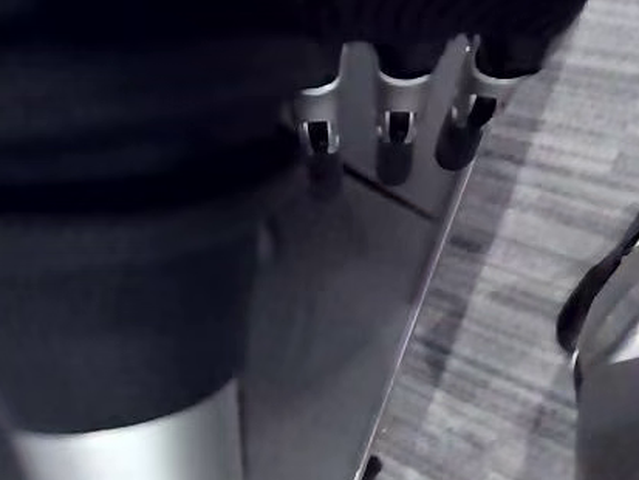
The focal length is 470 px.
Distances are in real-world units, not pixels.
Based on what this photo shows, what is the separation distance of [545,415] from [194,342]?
60.3cm

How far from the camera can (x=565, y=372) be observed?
0.543m

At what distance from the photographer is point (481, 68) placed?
0.123 metres

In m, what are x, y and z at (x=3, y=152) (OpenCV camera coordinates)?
(-0.030, -0.008, 0.047)

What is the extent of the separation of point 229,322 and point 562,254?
581mm

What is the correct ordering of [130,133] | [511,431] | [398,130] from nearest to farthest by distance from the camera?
[130,133] < [398,130] < [511,431]

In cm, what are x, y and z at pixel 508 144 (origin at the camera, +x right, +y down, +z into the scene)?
(23.7, -11.9, 60.2)

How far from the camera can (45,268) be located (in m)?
0.050

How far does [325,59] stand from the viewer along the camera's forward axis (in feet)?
0.214

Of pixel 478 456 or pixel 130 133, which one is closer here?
pixel 130 133

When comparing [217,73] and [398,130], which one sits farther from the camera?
[398,130]

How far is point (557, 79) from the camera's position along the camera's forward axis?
583 mm

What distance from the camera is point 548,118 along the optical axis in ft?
1.912

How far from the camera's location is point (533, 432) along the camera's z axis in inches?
21.78

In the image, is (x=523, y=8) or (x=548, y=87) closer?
(x=523, y=8)

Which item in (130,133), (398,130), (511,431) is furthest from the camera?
(511,431)

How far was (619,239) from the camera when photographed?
532mm

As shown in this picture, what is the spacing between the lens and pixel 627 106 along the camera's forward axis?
54.4 cm

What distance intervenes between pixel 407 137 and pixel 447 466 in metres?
0.561

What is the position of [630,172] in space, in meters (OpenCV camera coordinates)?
(0.352, -0.075, 0.535)

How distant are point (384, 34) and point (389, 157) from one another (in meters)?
0.116

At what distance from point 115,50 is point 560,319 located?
0.593m

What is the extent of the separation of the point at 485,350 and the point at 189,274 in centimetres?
59.5
